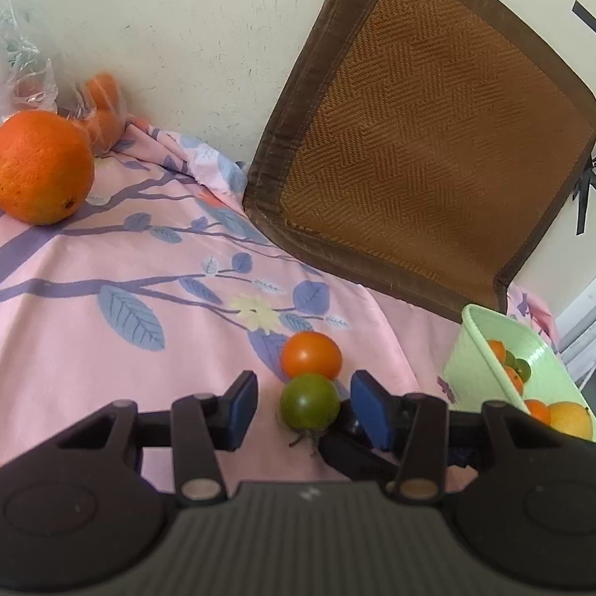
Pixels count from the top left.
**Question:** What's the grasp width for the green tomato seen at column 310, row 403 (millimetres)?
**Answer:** 28 millimeters

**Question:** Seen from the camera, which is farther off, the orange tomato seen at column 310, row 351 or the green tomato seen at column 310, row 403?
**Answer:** the orange tomato

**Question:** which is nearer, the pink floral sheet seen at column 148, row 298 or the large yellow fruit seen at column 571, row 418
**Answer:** the pink floral sheet

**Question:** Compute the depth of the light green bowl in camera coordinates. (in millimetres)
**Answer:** 248 millimeters

